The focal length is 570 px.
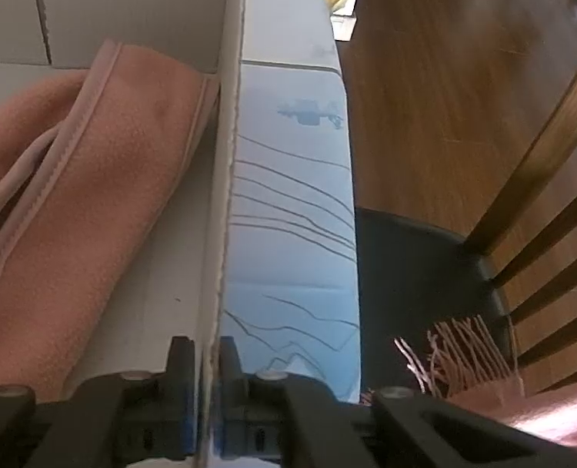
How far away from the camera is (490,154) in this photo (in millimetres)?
1515

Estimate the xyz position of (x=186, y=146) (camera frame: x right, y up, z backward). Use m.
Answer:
(-0.048, 0.042, -0.267)

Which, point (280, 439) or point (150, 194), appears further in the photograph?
point (150, 194)

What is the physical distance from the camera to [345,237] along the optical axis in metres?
0.304

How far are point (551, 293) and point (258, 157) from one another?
0.470 metres

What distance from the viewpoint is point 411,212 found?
4.456 ft

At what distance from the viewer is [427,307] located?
660mm

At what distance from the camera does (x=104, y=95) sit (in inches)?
9.64

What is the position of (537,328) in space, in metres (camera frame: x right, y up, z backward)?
(0.476, -0.179, -1.010)

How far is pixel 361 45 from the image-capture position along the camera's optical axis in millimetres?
1684

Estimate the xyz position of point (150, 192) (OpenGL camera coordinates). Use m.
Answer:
(-0.061, 0.018, -0.249)

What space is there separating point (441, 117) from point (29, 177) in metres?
1.469

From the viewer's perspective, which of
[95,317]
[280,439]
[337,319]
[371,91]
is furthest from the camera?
[371,91]

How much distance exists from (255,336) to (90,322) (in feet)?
0.260

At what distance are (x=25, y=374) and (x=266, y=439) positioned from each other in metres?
0.132

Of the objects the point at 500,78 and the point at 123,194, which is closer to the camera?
the point at 123,194

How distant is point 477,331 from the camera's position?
2.137 ft

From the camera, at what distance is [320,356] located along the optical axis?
266 mm

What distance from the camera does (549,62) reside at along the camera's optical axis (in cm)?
183.7

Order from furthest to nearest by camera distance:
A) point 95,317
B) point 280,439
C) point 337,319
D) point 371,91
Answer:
1. point 371,91
2. point 337,319
3. point 95,317
4. point 280,439

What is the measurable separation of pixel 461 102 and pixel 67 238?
61.61 inches

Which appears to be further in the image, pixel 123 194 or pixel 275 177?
pixel 275 177

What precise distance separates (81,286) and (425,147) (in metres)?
1.364
